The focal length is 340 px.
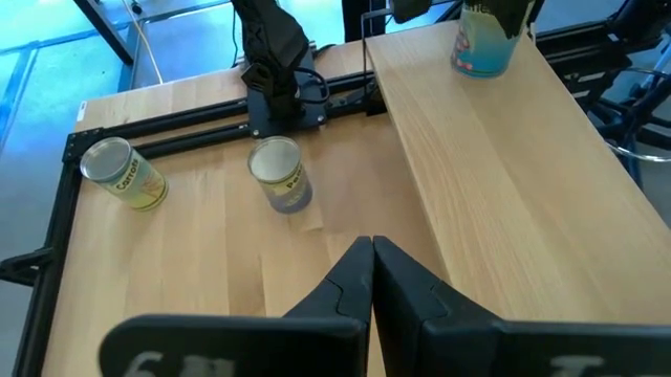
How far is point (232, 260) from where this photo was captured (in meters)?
0.474

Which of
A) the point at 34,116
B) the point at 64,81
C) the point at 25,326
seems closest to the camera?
the point at 25,326

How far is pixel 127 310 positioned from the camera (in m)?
0.450

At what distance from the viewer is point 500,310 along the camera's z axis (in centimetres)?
27.3

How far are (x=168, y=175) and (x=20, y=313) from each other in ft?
4.296

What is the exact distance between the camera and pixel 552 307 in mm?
271

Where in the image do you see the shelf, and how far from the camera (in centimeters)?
(493, 179), 33.1 centimeters

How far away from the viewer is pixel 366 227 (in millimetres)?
479

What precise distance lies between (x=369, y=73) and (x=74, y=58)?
238.0cm

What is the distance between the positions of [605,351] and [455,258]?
0.906 feet

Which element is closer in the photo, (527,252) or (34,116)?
(527,252)

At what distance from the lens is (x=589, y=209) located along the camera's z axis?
0.307m

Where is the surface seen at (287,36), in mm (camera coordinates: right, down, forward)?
(-66, -204, 441)

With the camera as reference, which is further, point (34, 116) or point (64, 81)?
point (64, 81)

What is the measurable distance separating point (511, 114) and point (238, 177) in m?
0.393

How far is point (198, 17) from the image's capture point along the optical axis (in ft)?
7.112

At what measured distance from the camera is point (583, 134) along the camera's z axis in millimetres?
345

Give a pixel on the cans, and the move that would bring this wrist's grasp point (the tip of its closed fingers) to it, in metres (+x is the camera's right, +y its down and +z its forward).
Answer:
(280,175), offset (-0.082, -0.040, 0.310)

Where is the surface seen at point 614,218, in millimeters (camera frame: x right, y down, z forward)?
(248, 23, 301)
